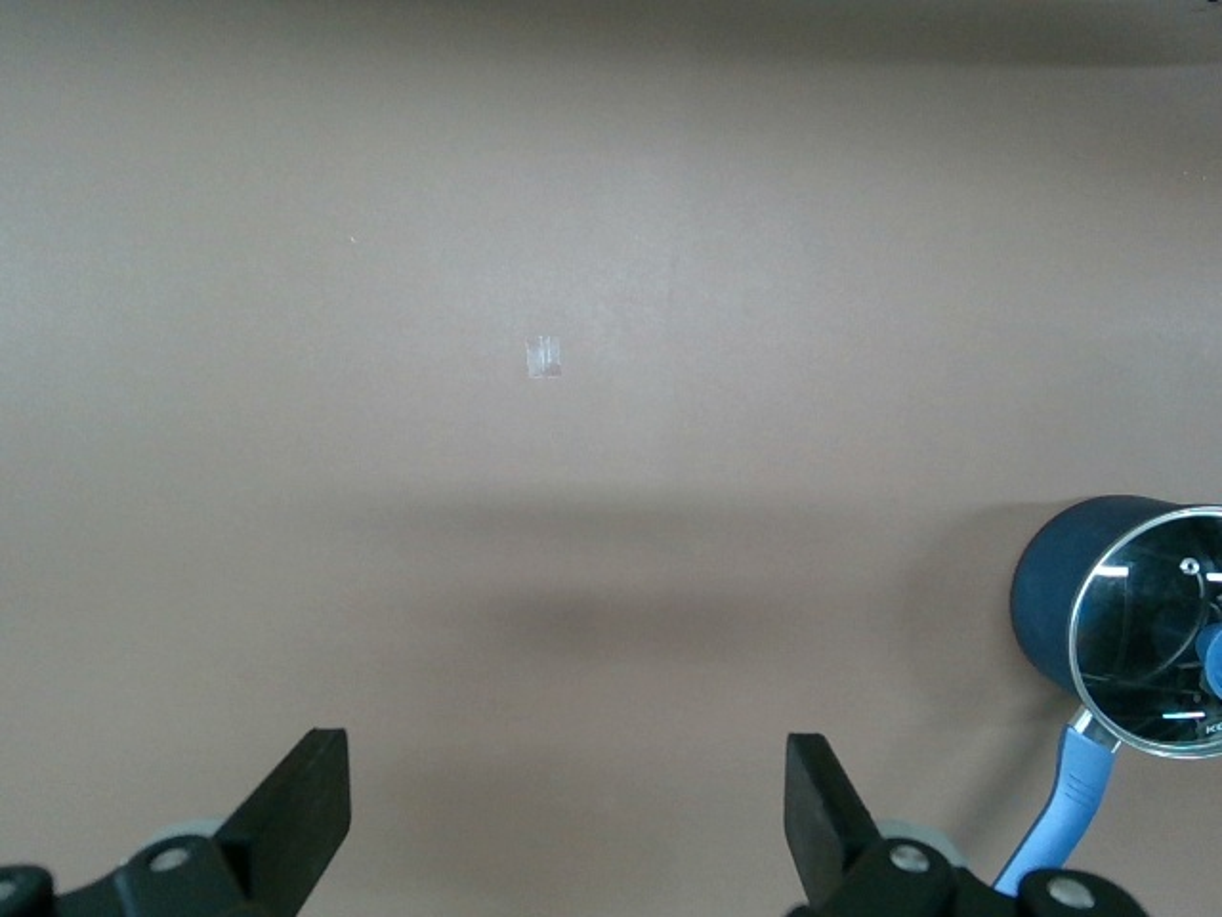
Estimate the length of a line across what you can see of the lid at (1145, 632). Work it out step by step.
Real size ≈ 15.3 cm
Edge pixels: (1145, 524), (1145, 749)
Apparent size = 749 − 524 = 225 px
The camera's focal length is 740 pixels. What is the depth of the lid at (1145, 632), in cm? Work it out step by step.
Depth = focal length × real size ÷ apparent size = 740 × 15.3 ÷ 225 = 50.3 cm
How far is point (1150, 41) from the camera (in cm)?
51.9
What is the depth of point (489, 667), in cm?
56.6
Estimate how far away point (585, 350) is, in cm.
54.0
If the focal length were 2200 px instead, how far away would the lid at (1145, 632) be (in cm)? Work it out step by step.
Depth = focal length × real size ÷ apparent size = 2200 × 15.3 ÷ 225 = 149.6 cm
